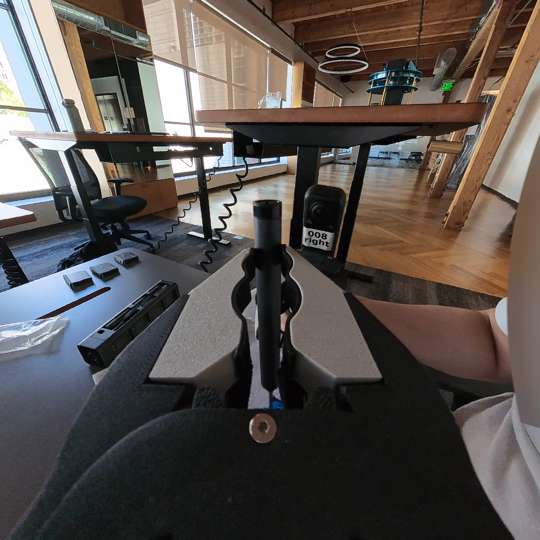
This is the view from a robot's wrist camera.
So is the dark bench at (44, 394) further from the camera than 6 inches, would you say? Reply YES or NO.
YES.
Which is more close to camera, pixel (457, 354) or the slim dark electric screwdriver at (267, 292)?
slim dark electric screwdriver at (267, 292)
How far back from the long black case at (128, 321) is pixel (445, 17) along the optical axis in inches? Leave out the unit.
162.0
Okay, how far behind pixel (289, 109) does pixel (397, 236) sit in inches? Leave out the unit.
86.2
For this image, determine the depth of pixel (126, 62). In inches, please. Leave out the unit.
98.6
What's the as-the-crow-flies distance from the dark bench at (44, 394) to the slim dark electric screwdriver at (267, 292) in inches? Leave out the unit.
13.4
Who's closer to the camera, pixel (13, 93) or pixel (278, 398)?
pixel (278, 398)
